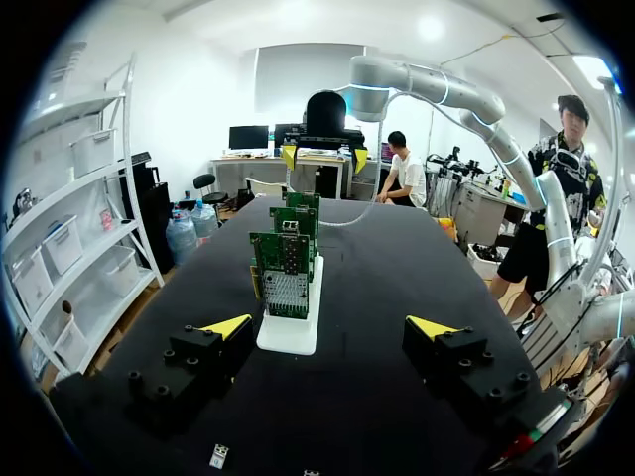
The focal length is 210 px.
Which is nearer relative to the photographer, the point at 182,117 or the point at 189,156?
the point at 182,117

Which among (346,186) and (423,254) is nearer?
(423,254)

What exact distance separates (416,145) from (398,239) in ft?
9.359

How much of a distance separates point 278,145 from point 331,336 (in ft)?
9.399

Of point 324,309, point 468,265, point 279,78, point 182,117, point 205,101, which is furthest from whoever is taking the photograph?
point 279,78

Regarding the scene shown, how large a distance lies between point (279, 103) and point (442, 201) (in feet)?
8.730

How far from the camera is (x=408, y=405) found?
0.176 m

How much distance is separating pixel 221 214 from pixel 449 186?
292.1 centimetres

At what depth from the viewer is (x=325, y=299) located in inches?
13.25

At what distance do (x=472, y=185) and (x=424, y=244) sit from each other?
187.4cm

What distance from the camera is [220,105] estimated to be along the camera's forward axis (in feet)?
7.376

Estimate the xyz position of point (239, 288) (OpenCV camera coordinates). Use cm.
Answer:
(-15.6, 8.1, 34.3)

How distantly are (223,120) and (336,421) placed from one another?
341.4 centimetres

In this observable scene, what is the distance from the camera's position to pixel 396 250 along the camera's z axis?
49.2cm

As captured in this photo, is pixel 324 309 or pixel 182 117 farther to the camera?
pixel 182 117

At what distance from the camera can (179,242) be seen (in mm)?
1367

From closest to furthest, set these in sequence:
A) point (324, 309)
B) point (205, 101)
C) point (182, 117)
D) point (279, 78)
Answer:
point (324, 309)
point (182, 117)
point (205, 101)
point (279, 78)

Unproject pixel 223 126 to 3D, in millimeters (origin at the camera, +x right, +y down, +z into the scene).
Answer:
(-1546, -1730, 2483)

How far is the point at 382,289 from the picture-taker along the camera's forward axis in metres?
0.367

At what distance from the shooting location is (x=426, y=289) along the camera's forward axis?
1.210ft

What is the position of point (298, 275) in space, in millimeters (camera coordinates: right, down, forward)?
(-32, 36, 224)

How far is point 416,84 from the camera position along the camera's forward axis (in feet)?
1.162

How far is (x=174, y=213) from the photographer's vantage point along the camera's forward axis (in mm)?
1419
